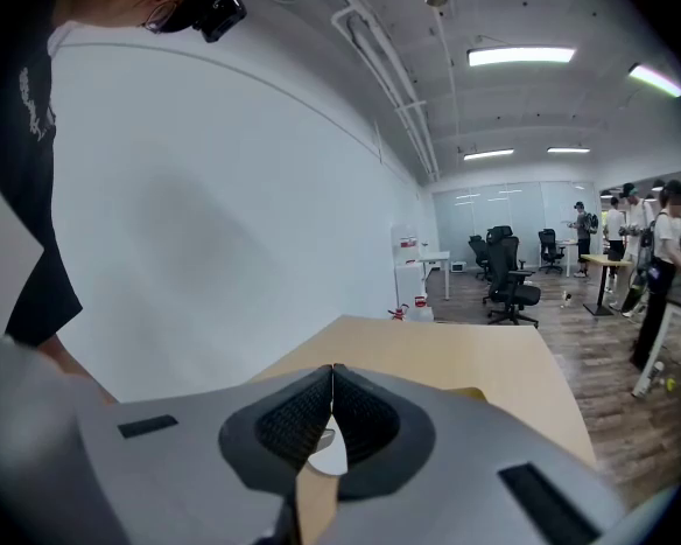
> How far from the camera would you say the surface at (463, 311) is, in feet? Tell me briefly.
The camera is 7.0 ft from the surface at (463, 311).
> Work out how far the surface at (199, 333) is from the surface at (393, 228). Answer in feet. Tell me briefly.
Approximately 6.1 ft.
> is the surface at (393, 228) closer than 10 ft to the camera
yes
